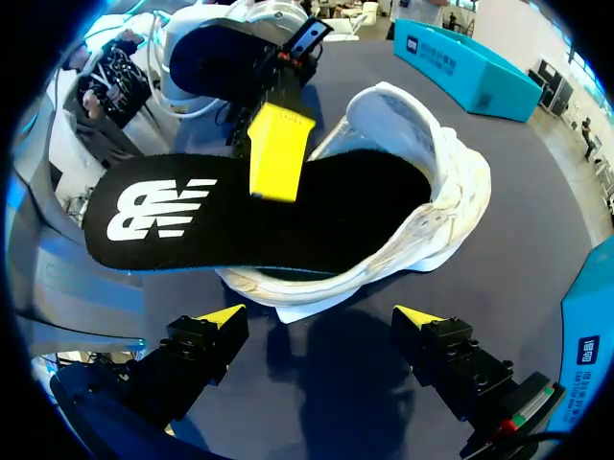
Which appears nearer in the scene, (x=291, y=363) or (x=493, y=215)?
(x=291, y=363)

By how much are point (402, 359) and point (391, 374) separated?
0.69 inches

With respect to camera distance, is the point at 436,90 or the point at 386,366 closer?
the point at 386,366

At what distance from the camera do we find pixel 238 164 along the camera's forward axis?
0.085m

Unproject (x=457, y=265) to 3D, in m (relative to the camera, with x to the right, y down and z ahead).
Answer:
(0.150, 0.033, 0.183)

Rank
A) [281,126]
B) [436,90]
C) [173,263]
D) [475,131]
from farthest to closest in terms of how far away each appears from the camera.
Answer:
[436,90], [475,131], [281,126], [173,263]

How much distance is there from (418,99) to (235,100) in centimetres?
35.7

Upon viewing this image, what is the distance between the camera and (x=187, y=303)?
0.198 meters

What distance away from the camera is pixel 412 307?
0.575 ft

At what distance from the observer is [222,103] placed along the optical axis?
1.173 feet

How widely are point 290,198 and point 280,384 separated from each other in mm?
181

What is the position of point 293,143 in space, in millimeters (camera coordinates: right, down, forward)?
(-13, -44, 88)

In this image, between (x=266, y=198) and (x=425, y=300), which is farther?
(x=425, y=300)

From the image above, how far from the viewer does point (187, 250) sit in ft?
0.214

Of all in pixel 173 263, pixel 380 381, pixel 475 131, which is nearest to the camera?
pixel 173 263

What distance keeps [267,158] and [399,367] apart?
0.667 feet

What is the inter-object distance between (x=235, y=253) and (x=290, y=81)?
0.103m

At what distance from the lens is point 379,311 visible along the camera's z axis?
0.178m

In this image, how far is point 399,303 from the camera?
17.8cm

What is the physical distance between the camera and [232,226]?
7.9 centimetres

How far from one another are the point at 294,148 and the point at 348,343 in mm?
169

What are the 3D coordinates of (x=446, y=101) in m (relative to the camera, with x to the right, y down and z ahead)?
(0.268, -0.287, 0.295)

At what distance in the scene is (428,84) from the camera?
0.323 meters
